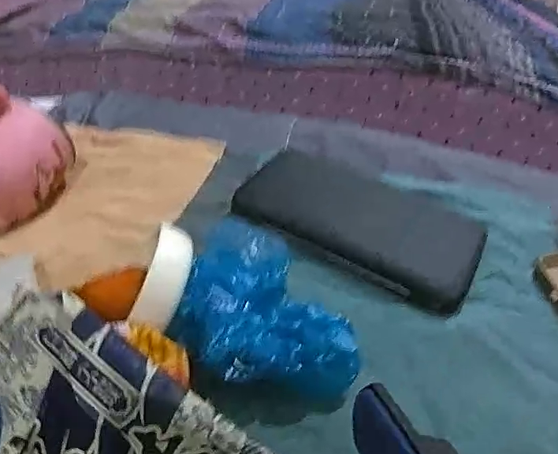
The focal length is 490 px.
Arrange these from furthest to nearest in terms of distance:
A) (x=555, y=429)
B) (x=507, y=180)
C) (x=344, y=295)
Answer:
1. (x=507, y=180)
2. (x=344, y=295)
3. (x=555, y=429)

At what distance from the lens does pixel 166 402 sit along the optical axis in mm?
131

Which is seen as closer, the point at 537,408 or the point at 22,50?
the point at 537,408

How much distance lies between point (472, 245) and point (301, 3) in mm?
837

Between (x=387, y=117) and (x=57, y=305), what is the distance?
74.5cm

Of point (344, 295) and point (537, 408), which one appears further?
point (344, 295)

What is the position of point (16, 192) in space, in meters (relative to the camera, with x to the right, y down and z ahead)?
(-0.164, -0.023, 0.273)

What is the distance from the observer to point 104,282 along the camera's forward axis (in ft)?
0.68

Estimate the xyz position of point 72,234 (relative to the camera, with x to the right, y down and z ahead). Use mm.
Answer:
(-128, 4, 282)

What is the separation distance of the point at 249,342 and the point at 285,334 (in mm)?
16

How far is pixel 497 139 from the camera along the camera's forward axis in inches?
30.39

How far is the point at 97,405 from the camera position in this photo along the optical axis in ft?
0.43

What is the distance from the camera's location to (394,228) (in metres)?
0.28

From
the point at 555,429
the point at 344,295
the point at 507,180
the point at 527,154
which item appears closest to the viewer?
the point at 555,429

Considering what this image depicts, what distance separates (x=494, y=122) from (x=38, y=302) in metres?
0.79

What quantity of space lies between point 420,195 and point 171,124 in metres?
0.22

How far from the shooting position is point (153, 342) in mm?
181

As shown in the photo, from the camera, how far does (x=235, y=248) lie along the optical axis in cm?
21.6

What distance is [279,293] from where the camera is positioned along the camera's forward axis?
213 millimetres

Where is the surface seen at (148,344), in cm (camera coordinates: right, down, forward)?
(-5.0, 4.6, 17.9)

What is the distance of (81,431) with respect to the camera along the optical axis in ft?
0.42

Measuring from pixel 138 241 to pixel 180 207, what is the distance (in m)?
0.04

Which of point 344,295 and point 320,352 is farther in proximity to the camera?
point 344,295
